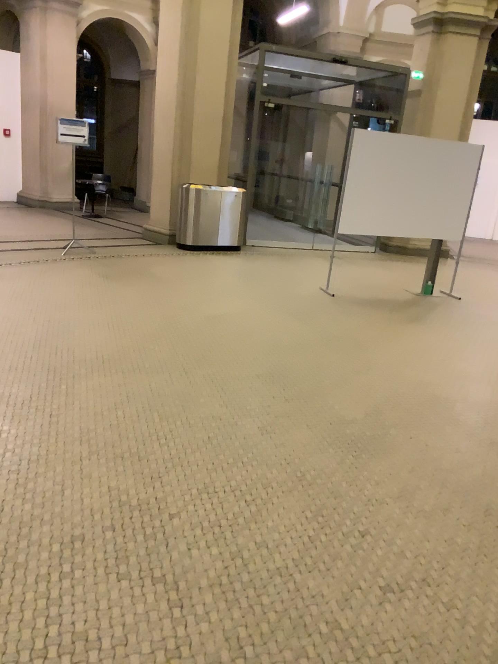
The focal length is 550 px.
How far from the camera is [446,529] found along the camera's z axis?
243 centimetres

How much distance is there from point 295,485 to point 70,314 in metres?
2.93

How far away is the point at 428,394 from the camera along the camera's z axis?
3955 mm

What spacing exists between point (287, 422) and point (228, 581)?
1373 millimetres

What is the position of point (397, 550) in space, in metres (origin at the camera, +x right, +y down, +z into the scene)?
(0.61, 0.93, 2.26)

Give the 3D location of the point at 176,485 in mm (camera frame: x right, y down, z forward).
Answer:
(-334, 746, 2549)

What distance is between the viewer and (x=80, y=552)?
2.05 metres

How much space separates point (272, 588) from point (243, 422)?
131cm

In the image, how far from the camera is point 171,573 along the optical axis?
2.00 m

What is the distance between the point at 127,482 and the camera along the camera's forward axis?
252cm

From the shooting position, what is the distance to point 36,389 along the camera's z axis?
3.34 m

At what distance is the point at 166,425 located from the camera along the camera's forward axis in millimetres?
3092

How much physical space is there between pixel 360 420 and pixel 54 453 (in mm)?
1817

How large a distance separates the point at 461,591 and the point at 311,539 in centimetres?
59

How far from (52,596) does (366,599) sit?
110 centimetres

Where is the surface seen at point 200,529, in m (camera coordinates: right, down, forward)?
(-0.20, 0.84, 2.26)

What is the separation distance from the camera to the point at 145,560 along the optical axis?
6.73 feet

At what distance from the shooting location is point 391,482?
276 centimetres
